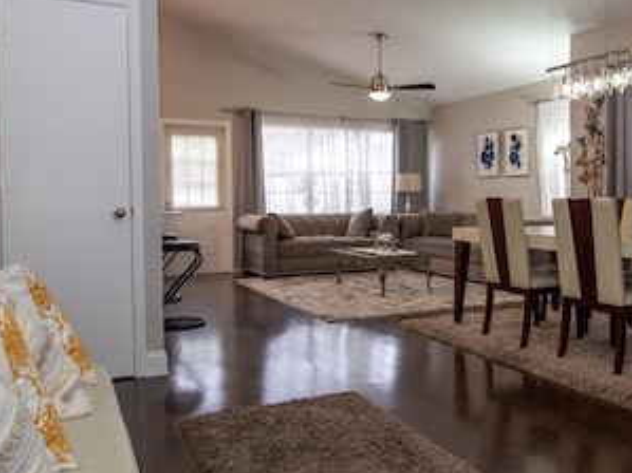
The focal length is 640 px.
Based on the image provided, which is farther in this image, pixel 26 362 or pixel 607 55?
pixel 607 55

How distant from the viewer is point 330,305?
5650mm

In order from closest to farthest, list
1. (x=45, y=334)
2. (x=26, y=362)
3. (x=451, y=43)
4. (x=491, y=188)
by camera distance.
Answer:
(x=26, y=362)
(x=45, y=334)
(x=451, y=43)
(x=491, y=188)

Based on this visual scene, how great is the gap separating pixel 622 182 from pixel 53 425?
5.82 m

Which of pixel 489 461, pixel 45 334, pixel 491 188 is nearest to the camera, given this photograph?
pixel 45 334

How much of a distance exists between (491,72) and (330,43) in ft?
6.58

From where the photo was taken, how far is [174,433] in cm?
272

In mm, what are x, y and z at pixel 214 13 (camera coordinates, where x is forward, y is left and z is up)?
(7764, 1173, 2667)

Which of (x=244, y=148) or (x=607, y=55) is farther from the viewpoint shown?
(x=244, y=148)

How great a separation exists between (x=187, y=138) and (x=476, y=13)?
4.11 meters

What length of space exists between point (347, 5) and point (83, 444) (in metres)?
5.83

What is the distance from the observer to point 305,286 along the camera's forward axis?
271 inches

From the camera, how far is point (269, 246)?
7.61 metres

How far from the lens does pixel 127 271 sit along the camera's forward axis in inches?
139

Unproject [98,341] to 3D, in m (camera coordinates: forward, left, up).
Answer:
(3.51, 1.12, -0.55)

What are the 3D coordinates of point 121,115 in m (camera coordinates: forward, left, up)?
(3.47, 1.00, 0.64)

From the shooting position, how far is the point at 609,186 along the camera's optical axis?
6.09 metres

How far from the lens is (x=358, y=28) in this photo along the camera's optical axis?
7156 millimetres

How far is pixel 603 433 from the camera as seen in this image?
2502mm

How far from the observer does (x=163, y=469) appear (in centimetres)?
237

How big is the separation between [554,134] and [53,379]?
6.56 metres

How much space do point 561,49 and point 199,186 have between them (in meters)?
4.80
